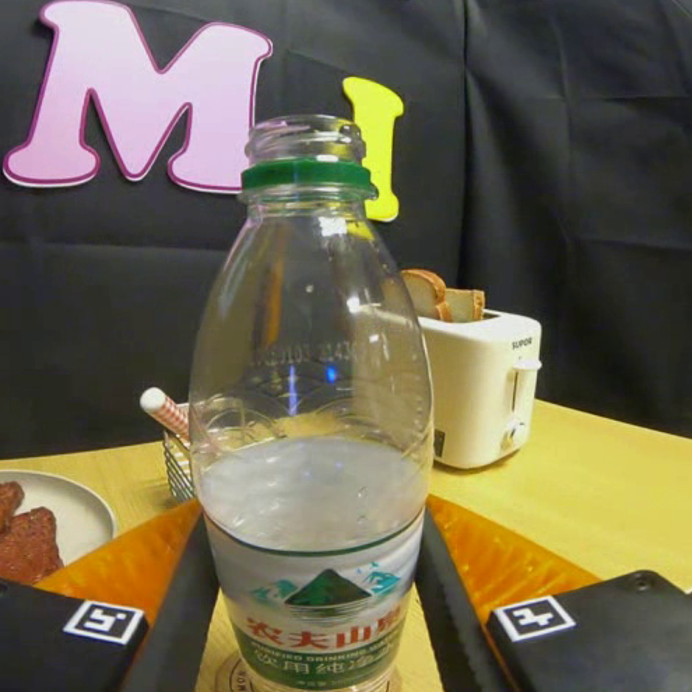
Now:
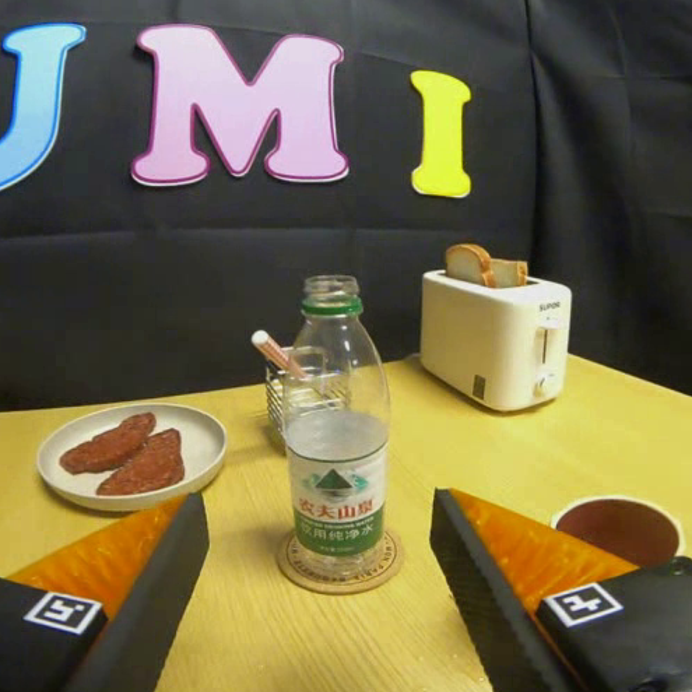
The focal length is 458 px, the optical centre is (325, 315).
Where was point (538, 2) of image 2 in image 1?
[479, 20]
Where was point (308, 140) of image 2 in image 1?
[221, 143]
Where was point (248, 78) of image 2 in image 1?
[159, 66]
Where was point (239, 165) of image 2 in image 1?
[136, 167]
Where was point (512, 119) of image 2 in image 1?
[442, 138]
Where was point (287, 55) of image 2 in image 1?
[208, 44]
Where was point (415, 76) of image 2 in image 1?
[348, 82]
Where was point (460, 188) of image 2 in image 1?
[388, 210]
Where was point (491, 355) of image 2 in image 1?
[454, 403]
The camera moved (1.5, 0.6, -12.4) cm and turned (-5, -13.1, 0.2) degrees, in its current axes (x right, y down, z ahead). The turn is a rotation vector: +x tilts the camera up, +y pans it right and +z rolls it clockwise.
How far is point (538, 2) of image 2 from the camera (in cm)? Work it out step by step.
Same point in image 1: (479, 20)
Lens distortion: too large to triangulate
Depth ~ 86.2 cm
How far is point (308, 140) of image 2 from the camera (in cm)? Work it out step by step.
Same point in image 1: (221, 143)
Lens distortion: too large to triangulate
Depth ~ 66.8 cm
